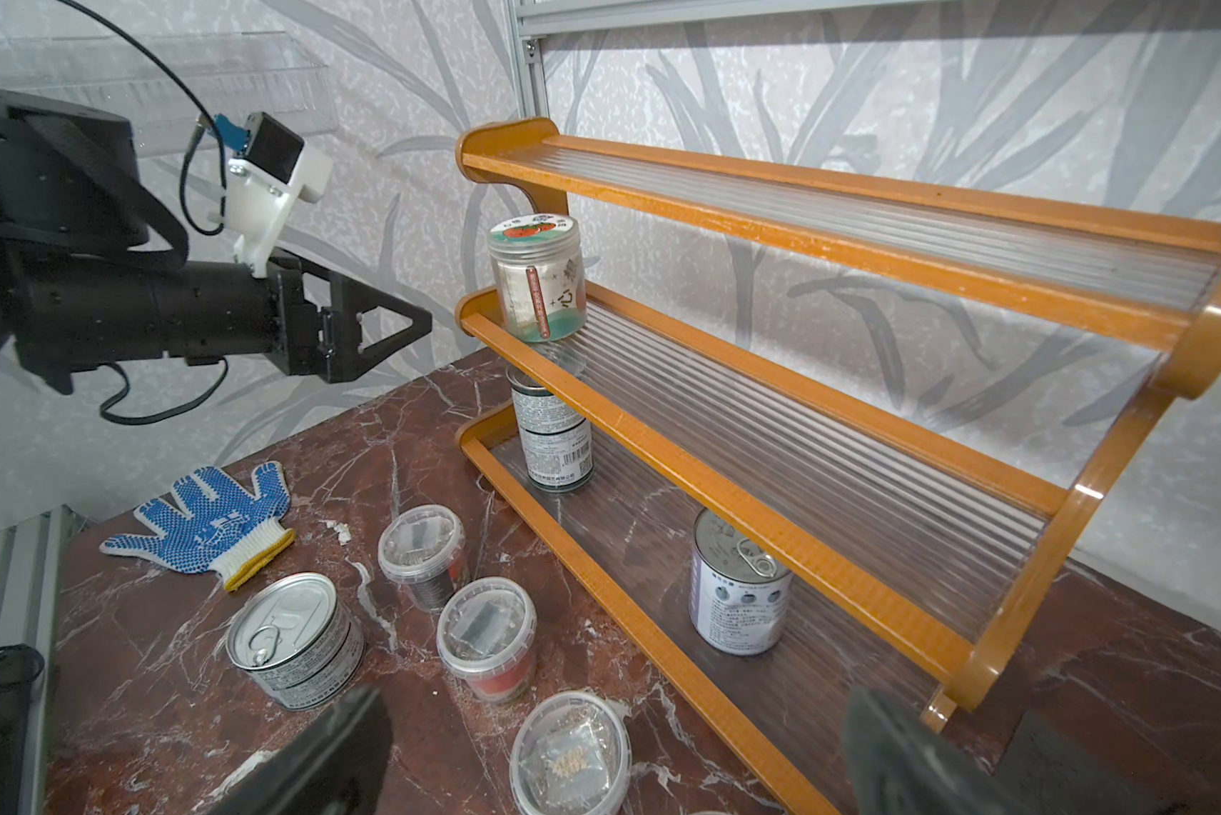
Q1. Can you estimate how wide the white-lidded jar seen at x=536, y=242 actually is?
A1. 8.0 cm

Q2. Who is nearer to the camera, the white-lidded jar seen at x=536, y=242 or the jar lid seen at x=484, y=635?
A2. the jar lid

